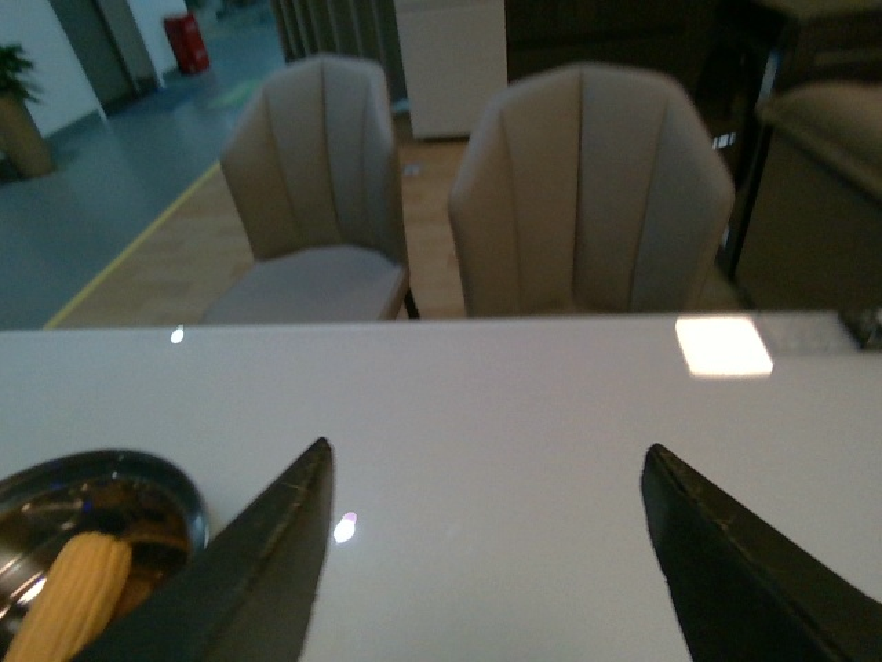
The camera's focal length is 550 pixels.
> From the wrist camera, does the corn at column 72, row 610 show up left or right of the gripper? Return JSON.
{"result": "left"}
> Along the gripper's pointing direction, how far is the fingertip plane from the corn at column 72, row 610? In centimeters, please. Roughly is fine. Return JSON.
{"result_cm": 16}
